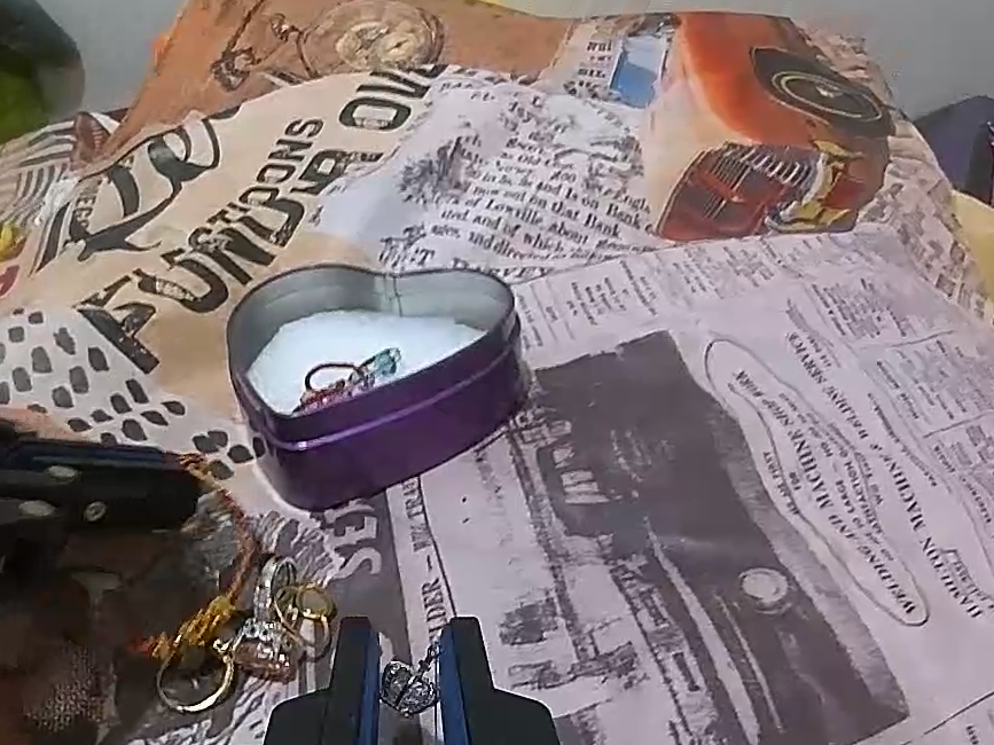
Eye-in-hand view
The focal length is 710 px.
The true width of the purple heart-shaped tin is 8.9cm.
The distance between the lens and the purple heart-shaped tin is 20.0cm.
